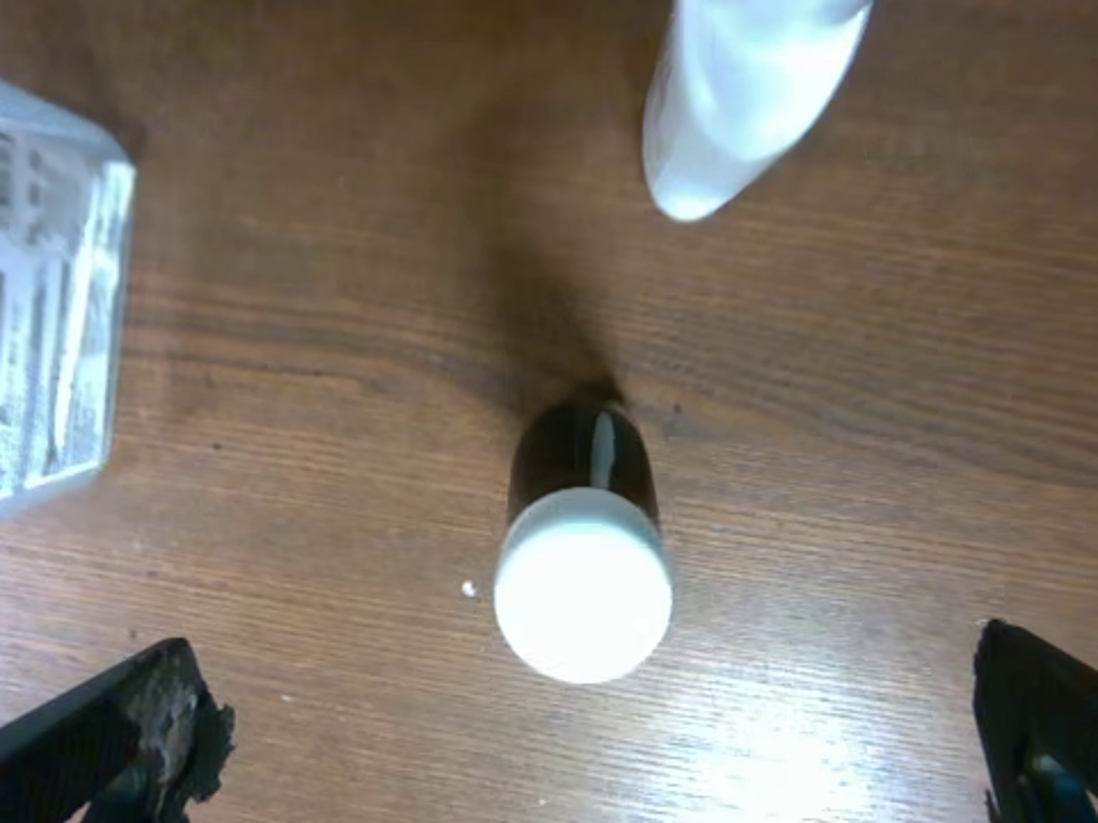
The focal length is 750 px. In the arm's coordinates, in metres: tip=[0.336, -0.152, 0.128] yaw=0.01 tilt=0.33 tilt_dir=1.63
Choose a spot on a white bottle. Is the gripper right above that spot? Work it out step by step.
White bottle: at (756, 53)
Spot straight below the gripper: (560, 611)
Offset right in the image ≈ 0.031 m
Offset up in the image ≈ 0.090 m
Image right, in the arm's axes = (cos(yaw), sin(yaw)) = (cos(0.01), sin(0.01)) = (1.000, 0.010)
Image up, in the arm's axes = (-sin(yaw), cos(yaw)) = (-0.010, 1.000)
Move = offset right × image right + offset up × image up = 0.031 × (1.000, 0.010) + 0.090 × (-0.010, 1.000) = (0.030, 0.090) m
Goal = tip + move = (0.336, -0.152) + (0.030, 0.090) = (0.366, -0.062) m
Distance to move = √(0.030² + 0.090²) = 0.095 m
Lined up (within 0.02 m)? 0.095 ≥ 0.02, so no
